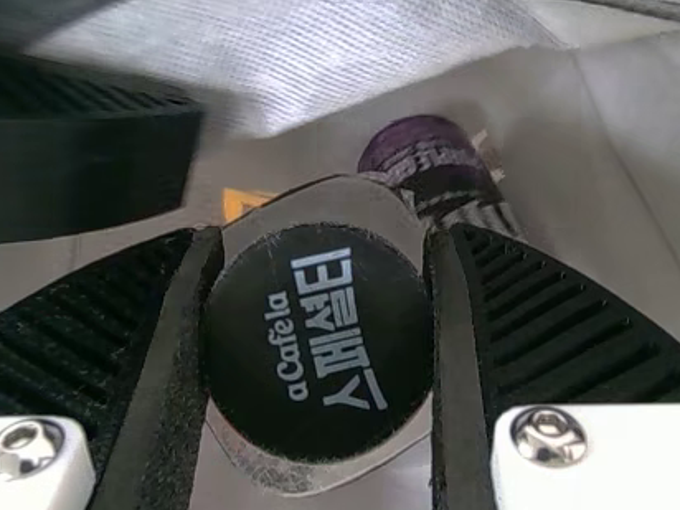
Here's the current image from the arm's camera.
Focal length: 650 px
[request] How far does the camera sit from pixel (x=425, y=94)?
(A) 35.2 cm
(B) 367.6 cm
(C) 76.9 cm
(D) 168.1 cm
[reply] (A)
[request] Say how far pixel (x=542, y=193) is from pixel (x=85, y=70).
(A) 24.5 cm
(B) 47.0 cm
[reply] (A)
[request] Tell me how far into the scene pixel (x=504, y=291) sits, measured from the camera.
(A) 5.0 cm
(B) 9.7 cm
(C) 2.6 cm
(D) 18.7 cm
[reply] (B)
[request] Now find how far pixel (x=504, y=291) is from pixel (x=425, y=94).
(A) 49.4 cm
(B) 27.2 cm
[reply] (B)
